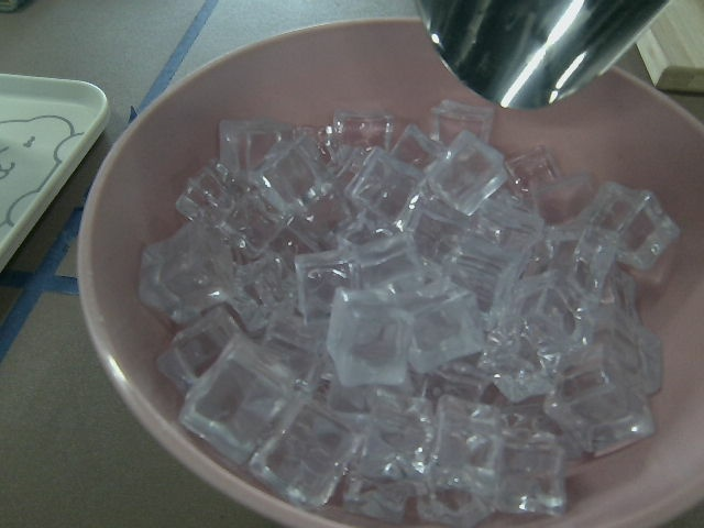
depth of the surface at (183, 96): 20.0 cm.
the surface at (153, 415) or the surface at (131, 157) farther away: The surface at (131, 157).
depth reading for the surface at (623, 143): 19.3 cm.
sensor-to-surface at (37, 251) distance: 26.0 cm.
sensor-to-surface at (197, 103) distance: 20.5 cm.
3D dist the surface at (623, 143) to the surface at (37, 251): 27.4 cm.
